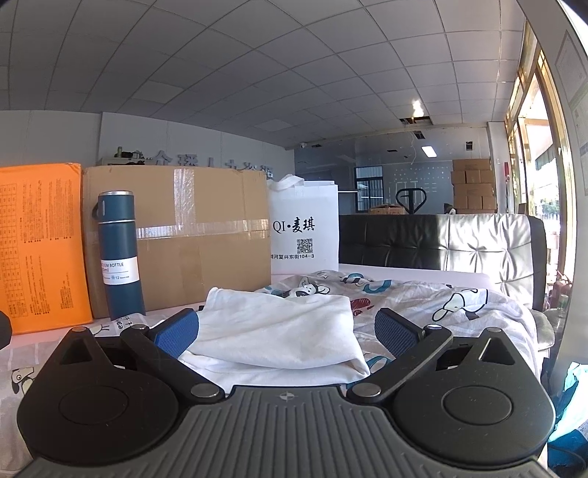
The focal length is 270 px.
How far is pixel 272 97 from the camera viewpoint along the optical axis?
3.46 m

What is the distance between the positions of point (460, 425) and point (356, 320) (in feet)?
1.10

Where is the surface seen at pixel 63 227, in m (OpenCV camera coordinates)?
(-0.369, -0.029, 0.346)

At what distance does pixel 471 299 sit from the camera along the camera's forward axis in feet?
1.01

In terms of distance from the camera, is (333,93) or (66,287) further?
(333,93)

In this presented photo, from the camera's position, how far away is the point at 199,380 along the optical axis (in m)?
0.06

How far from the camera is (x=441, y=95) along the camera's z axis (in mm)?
2942

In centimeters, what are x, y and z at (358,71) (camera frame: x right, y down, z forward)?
(87.3, -203.8, 267.7)

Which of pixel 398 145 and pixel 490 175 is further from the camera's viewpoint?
pixel 398 145

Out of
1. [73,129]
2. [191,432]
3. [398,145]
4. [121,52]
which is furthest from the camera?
[398,145]

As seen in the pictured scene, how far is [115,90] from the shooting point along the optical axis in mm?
2529

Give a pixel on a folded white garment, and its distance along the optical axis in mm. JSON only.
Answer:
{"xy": [279, 331], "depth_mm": 286}

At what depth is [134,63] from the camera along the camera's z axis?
208.2 cm

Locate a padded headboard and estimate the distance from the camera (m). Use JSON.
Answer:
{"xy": [459, 250], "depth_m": 1.311}

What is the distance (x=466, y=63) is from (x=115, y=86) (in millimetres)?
4101

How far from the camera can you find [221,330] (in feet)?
1.07

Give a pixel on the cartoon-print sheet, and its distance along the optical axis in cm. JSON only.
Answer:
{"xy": [423, 294], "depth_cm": 37.9}

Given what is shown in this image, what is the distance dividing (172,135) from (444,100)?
427.5 cm

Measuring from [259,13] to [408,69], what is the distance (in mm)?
1832

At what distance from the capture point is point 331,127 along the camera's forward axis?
4791mm
